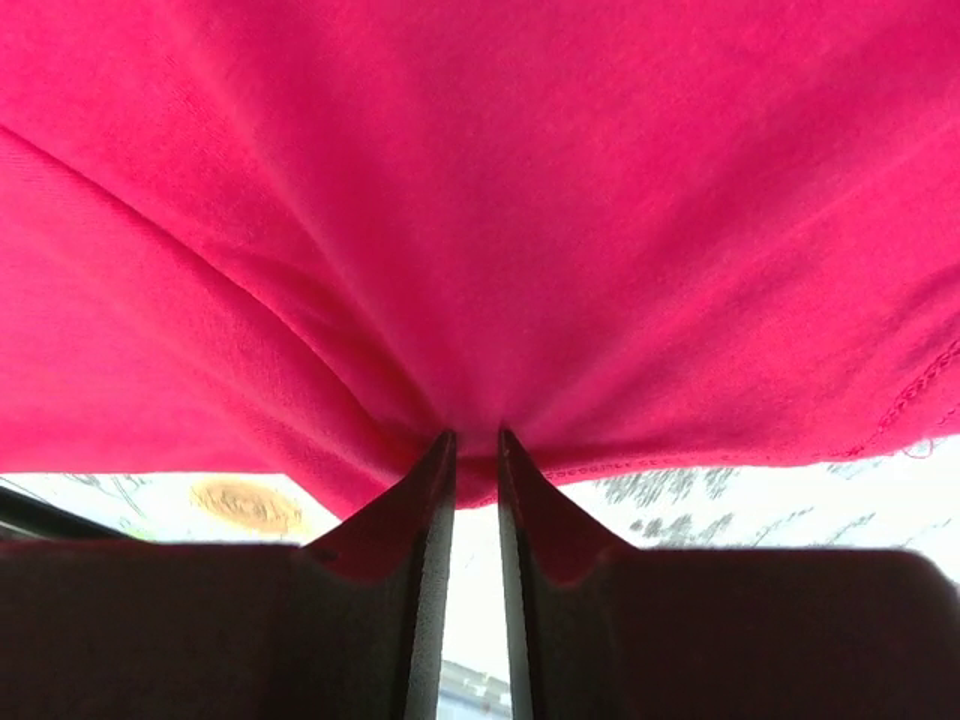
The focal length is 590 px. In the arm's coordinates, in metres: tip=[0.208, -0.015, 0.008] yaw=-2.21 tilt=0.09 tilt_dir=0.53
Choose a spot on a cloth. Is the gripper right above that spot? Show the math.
Cloth: at (311, 236)
Spot straight below the gripper: (475, 438)
Error right in the image ≈ -0.034 m
Error up in the image ≈ 0.052 m
Image right, in the arm's axes = (cos(yaw), sin(yaw)) = (cos(-2.21), sin(-2.21)) = (-0.597, -0.803)
Image up, in the arm's axes = (-sin(yaw), cos(yaw)) = (0.803, -0.597)
Move = error right × image right + error up × image up = -0.034 × (-0.597, -0.803) + 0.052 × (0.803, -0.597) = (0.062, -0.004) m
Goal = tip + move = (0.208, -0.015) + (0.062, -0.004) = (0.270, -0.019) m
Length of the move = √(0.062² + (-0.004)²) = 0.062 m
Lined up (within 0.02 m)? 0.062 ≥ 0.02, so no
